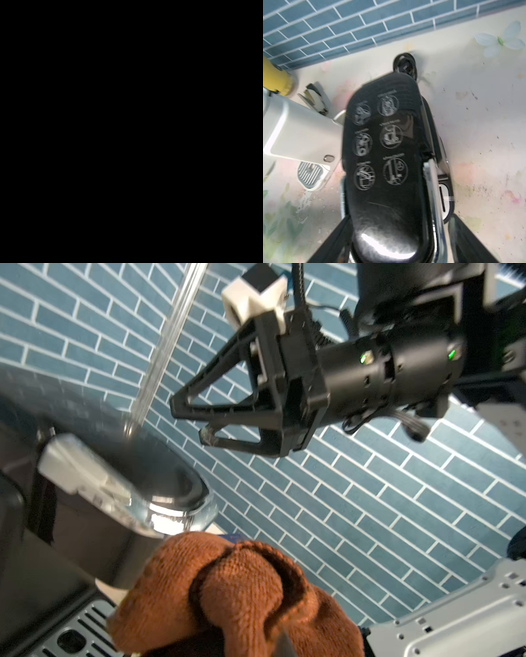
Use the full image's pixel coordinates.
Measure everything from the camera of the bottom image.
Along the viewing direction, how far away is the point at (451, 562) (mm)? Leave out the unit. 522
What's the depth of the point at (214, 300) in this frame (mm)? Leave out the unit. 636
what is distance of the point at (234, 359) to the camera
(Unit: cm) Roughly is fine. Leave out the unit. 14
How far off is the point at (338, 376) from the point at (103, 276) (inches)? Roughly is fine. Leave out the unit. 24
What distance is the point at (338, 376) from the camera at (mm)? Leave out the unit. 143
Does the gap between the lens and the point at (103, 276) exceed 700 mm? no
